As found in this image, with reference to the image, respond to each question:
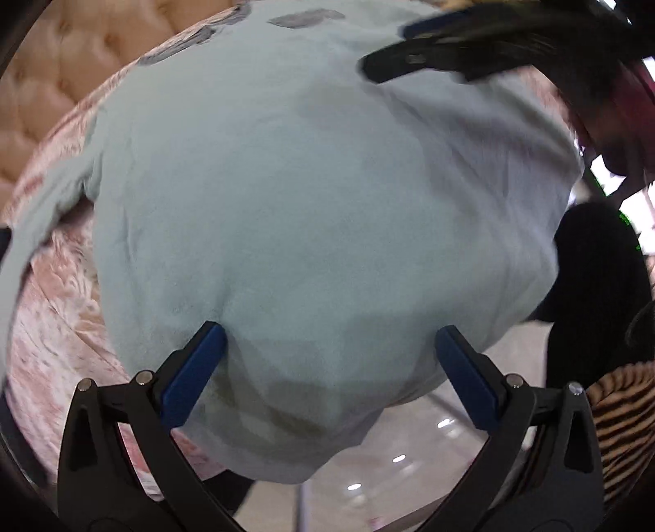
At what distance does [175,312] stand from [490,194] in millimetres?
195

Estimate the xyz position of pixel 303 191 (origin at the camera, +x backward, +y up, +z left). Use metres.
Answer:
(-0.134, 0.038, 0.013)

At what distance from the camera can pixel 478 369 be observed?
7.3 cm

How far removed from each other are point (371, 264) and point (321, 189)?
0.164ft

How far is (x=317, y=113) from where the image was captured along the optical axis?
0.489 feet

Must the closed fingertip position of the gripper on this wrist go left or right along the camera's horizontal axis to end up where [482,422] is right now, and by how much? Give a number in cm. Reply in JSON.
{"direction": "right", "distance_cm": 5.2}

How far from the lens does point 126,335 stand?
11.4 cm

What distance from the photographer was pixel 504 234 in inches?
4.78

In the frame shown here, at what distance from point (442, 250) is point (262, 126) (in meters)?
0.134

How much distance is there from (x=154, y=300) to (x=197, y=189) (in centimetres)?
7.1

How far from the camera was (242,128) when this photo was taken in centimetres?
14.6

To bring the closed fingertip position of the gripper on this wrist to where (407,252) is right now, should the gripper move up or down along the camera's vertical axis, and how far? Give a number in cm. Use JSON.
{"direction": "up", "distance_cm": 3.9}

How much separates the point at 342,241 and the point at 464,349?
0.076 meters

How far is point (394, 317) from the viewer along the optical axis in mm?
115

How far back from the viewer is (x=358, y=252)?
0.123 metres

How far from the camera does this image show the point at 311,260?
0.401 ft

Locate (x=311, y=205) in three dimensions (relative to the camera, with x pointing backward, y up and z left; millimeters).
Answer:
(-132, 30, 9)

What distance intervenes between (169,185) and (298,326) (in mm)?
119

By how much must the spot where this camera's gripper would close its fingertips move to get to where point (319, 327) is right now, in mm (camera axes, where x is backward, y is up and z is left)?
(16, 4, 4)

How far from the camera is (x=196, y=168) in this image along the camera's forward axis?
0.446 feet

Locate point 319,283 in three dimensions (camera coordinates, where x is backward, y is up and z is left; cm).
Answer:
(-12.0, -1.1, 0.4)

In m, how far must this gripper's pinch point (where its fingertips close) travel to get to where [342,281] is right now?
0.028
